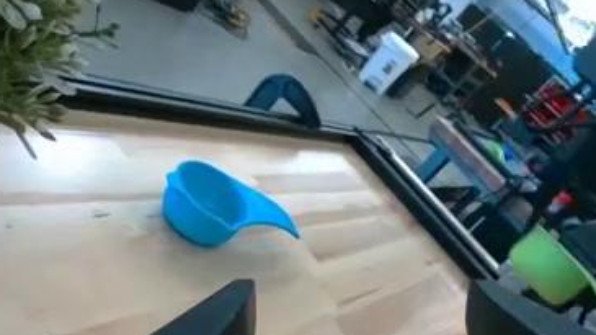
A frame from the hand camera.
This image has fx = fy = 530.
What advance is still needed to bring the fingertips level with the blue cup @ (227,198), in cm? Just the number.
30.4

The blue cup @ (227,198), left of the hand or right of it?
left

